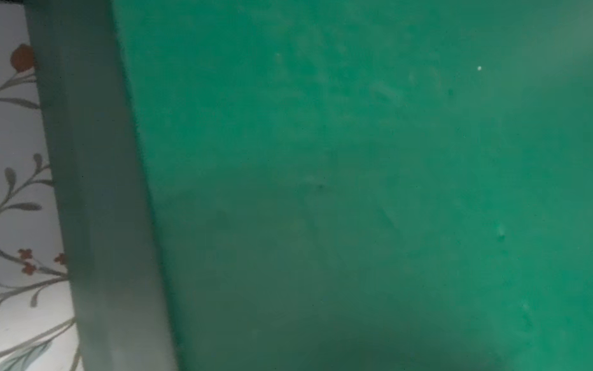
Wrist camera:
Let me know the depth of pixel (186, 170).
approx. 2.9 inches
Where along the depth axis is pixel (434, 184), counting from the camera?
approx. 4.0 inches
Based on this photo, what's the distance between pixel (6, 199) and pixel (27, 328)?
approx. 1.7 inches
How far is it from pixel (186, 170) over to pixel (502, 101)?
approx. 4.2 inches
Estimate, in the real 3D scene, the distance from pixel (434, 184) to pixel (362, 294).
approx. 1.4 inches
How far does the camera sit from pixel (502, 101)?
approx. 5.3 inches
Estimate how far from the lens pixel (362, 294) is.
approx. 3.2 inches
